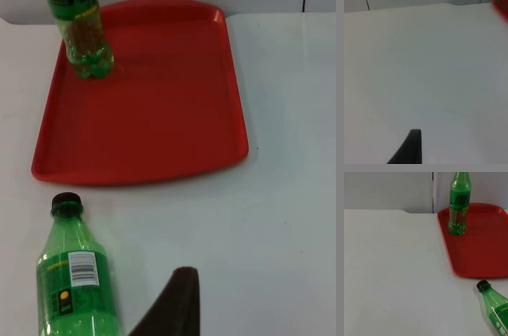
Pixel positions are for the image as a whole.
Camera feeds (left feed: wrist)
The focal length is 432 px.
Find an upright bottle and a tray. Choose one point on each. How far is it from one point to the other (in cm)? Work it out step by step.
Upright bottle: pixel (82, 33), depth ~ 58.7 cm
Tray: pixel (154, 115), depth ~ 57.8 cm
Difference in the image plane ~ 14.7 cm
Depth difference = 58.7 - 57.8 = 0.9 cm
Distance = sqrt(difference in the image plane**2 + depth difference**2) = sqrt(14.7**2 + 0.9**2) = 14.7 cm
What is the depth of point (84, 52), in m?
0.610
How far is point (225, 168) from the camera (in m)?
0.515
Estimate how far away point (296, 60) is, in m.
0.646
